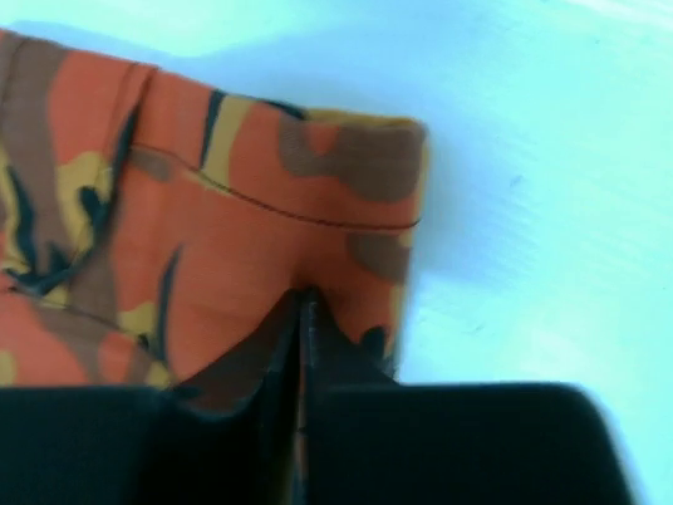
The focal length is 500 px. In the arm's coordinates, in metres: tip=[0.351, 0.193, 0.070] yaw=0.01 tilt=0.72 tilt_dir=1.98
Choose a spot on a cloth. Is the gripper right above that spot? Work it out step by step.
Cloth: at (119, 212)
Spot straight below the gripper: (342, 263)
Error right in the image ≈ -0.084 m
Error up in the image ≈ 0.019 m
Image right, in the arm's axes = (cos(yaw), sin(yaw)) = (cos(0.01), sin(0.01)) = (1.000, 0.010)
Image up, in the arm's axes = (-sin(yaw), cos(yaw)) = (-0.010, 1.000)
Move = error right · image right + error up · image up = -0.084 · (1.000, 0.010) + 0.019 · (-0.010, 1.000) = (-0.084, 0.018) m
Goal = tip + move = (0.351, 0.193) + (-0.084, 0.018) = (0.267, 0.211) m
Length of the move = √((-0.084)² + 0.018²) = 0.086 m
Lined up (within 0.02 m)? 0.086 ≥ 0.02, so no
